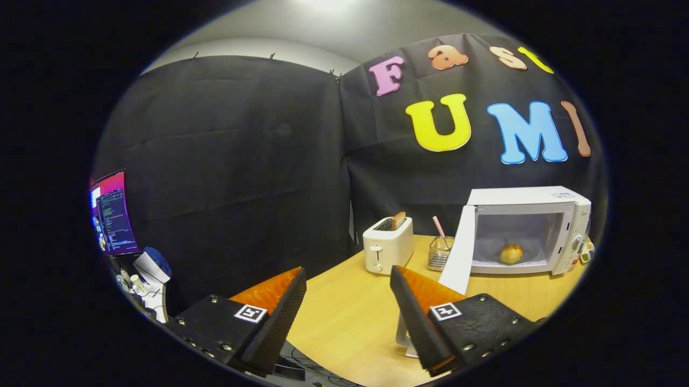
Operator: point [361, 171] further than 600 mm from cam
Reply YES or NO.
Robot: YES
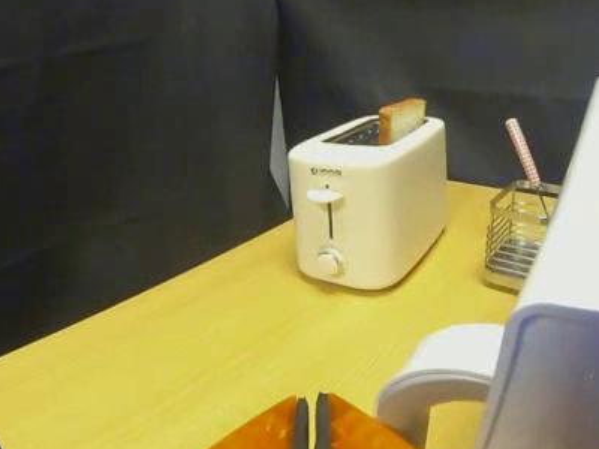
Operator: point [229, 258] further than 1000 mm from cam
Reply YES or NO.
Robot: NO
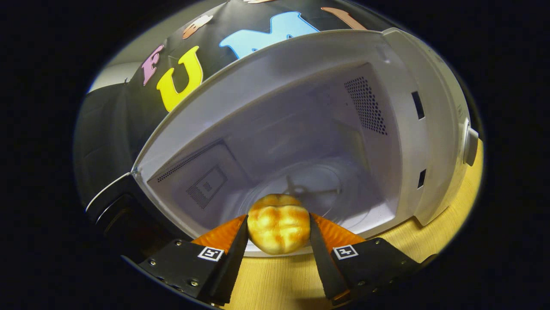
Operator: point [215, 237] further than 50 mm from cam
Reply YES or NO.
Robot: YES
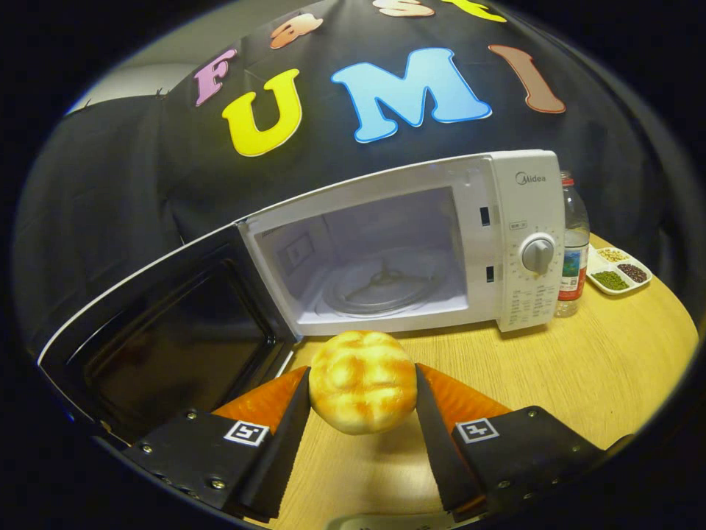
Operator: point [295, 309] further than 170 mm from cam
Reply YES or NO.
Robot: YES
